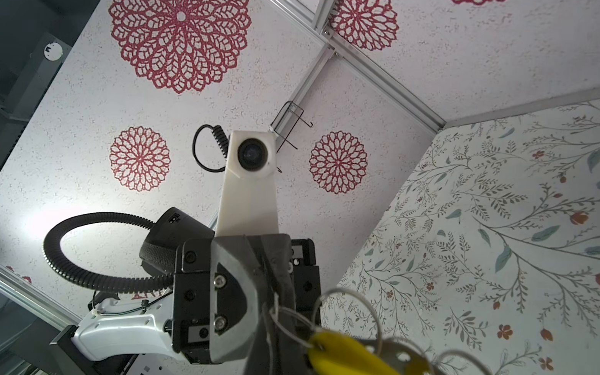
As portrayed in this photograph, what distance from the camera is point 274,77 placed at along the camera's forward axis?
2.331ft

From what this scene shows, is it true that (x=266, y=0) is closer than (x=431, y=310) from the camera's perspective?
No

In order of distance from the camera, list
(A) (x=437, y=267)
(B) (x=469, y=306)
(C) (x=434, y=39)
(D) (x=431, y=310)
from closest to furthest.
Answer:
(B) (x=469, y=306) → (D) (x=431, y=310) → (A) (x=437, y=267) → (C) (x=434, y=39)

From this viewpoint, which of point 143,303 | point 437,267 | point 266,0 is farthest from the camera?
point 266,0

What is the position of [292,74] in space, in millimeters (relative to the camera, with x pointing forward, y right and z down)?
(716, -25, -298)

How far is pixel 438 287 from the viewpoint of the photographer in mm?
434

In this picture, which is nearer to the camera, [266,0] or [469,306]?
[469,306]

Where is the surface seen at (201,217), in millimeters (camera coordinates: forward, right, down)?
(717, -287, 79)

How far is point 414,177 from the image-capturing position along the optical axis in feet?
2.26

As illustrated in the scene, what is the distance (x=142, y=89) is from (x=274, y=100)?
0.37 m

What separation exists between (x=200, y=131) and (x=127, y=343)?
1.692ft

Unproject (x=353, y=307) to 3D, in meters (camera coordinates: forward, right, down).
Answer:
(0.589, 0.116, 0.249)

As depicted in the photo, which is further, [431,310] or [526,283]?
[431,310]

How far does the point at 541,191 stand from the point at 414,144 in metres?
0.41

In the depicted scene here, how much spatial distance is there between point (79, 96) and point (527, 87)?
3.373 feet

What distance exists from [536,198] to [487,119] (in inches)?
10.22

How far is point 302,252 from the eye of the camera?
0.20 metres

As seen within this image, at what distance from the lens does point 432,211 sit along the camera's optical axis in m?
0.55

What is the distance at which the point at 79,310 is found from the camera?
69.2cm

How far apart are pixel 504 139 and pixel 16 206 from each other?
1.18 m

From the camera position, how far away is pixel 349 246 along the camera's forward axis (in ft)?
2.56

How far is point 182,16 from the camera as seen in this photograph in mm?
665

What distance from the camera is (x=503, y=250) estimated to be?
0.38 meters
